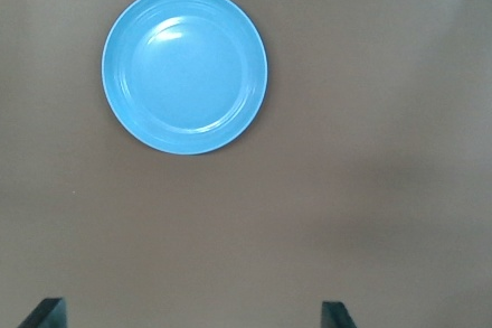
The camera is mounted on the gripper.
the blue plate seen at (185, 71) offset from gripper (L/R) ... left 3.6 centimeters
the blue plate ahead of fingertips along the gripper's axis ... 38.6 centimeters
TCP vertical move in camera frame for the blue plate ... up
